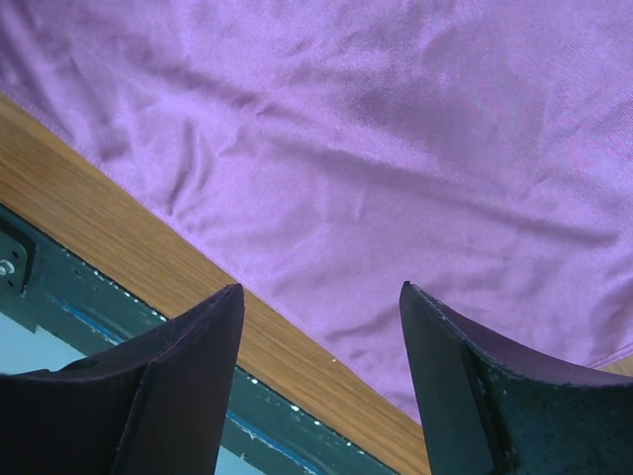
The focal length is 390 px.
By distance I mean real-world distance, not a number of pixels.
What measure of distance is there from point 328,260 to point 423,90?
114 mm

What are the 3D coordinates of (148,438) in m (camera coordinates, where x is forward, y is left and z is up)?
(0.070, 0.032, -0.036)

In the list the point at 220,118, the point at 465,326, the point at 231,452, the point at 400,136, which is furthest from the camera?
the point at 231,452

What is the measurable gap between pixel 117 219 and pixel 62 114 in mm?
75

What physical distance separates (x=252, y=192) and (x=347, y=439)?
0.233m

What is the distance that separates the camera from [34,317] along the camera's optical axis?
36.0 centimetres

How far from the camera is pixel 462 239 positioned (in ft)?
0.708

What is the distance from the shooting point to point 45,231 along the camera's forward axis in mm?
305

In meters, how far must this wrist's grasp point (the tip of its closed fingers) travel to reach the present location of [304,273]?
0.109

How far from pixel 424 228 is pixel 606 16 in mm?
118

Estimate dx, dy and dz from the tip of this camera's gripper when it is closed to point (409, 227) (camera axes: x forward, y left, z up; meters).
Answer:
(0.071, -0.050, 0.027)

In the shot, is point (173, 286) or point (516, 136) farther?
point (173, 286)

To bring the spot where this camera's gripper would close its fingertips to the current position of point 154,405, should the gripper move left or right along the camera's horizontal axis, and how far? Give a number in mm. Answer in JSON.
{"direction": "left", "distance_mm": 30}

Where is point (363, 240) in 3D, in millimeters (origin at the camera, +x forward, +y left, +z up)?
(233, -23, 2)

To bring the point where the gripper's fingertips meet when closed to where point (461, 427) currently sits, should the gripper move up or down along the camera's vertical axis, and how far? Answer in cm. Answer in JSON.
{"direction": "down", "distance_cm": 2.2}

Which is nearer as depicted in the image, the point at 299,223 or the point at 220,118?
the point at 220,118

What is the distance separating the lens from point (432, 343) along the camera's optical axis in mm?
106

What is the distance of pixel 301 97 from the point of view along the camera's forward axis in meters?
0.200

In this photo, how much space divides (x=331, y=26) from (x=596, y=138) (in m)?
0.132

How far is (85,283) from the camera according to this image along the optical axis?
320 millimetres

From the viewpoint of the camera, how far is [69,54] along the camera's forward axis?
8.79 inches

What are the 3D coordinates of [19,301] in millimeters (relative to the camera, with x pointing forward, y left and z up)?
(353, 280, -53)

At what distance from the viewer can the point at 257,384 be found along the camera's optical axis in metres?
0.328

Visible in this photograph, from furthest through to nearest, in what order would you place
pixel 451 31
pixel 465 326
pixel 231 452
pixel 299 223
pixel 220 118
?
pixel 231 452 → pixel 299 223 → pixel 220 118 → pixel 451 31 → pixel 465 326

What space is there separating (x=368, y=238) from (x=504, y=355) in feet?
0.508

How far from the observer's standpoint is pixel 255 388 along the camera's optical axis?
13.00 inches

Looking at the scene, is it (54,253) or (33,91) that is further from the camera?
(54,253)
